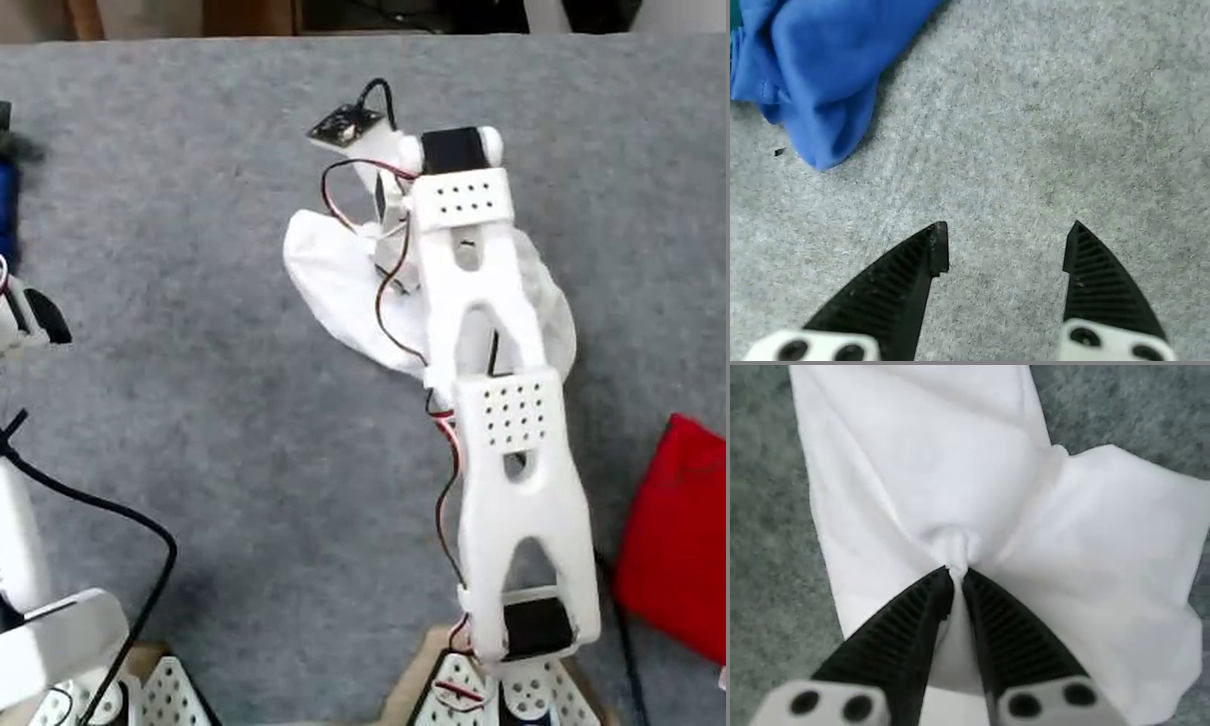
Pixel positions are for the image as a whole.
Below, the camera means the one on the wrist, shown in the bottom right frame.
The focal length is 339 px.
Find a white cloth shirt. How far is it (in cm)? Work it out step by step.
Position in the image: (918, 463)
Opposite edges: (821, 545), (1202, 545)
Size in pixels = 1202 - 821 = 381 px
Physical size ≈ 15.6 cm
Depth = focal length · physical size / size in pixels = 339 · 15.6 / 381 = 13.9 cm
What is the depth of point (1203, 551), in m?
0.145
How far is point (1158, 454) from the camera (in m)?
0.130
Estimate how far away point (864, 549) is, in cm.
14.2
